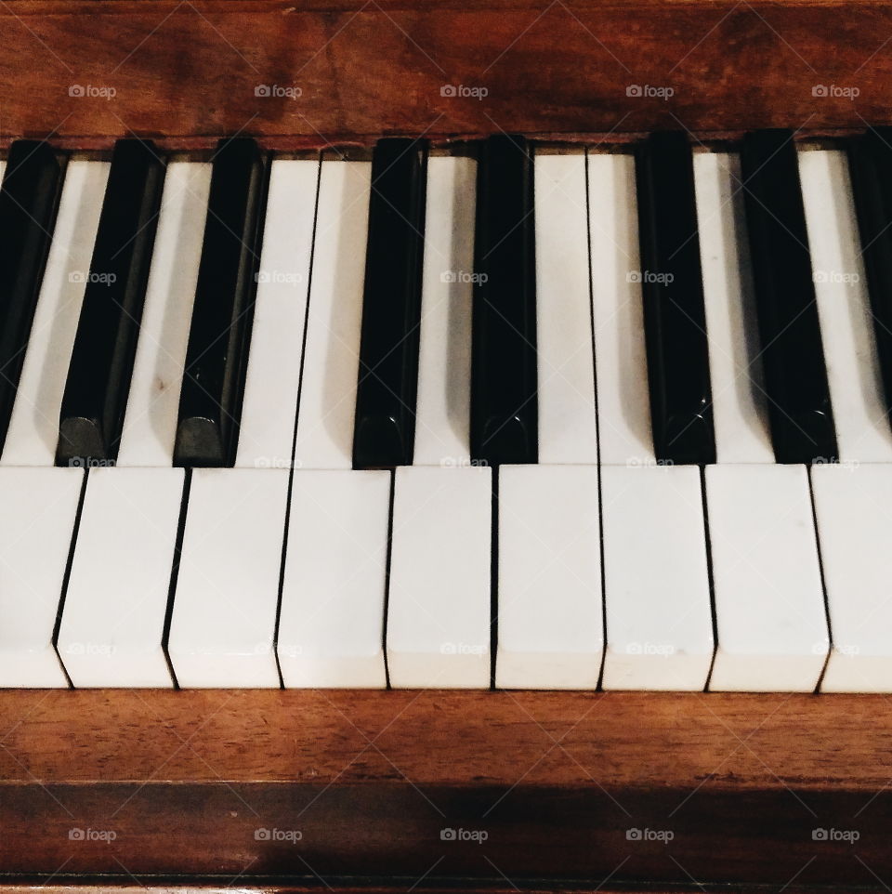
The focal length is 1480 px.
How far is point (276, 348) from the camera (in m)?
0.364
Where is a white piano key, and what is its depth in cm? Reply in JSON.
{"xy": [446, 315], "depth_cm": 36.3}
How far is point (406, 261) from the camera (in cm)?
36.1
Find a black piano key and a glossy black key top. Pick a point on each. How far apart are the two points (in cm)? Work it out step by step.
Black piano key: at (785, 300), depth ~ 35.4 cm
Glossy black key top: at (675, 302), depth ~ 35.5 cm
Gap across the image ~ 2.6 cm
Depth gap = 35.5 - 35.4 = 0.1 cm
Straight-line distance = sqrt(gap across the image**2 + depth gap**2) = sqrt(2.6**2 + 0.1**2) = 2.6 cm
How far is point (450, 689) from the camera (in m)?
0.339
